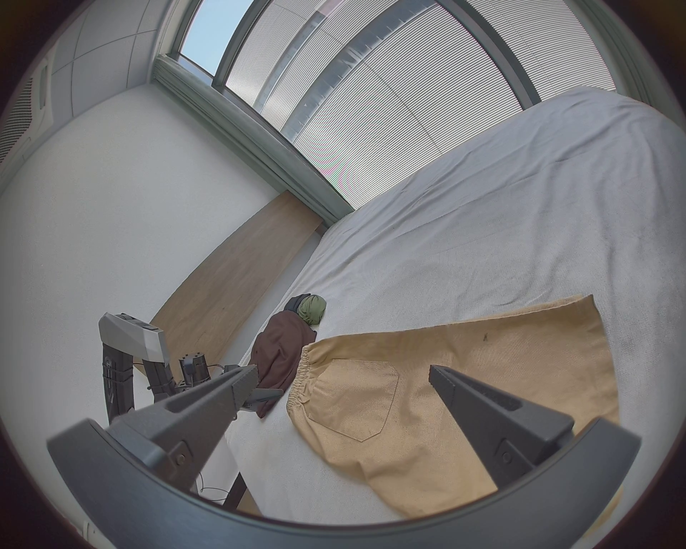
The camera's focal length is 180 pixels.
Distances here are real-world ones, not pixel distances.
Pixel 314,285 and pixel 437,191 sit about 60 cm from each other.
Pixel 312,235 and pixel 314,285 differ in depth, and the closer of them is pixel 314,285.
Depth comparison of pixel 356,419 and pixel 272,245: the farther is pixel 272,245.
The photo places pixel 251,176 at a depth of 128 cm.
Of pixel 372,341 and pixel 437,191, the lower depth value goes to pixel 372,341.
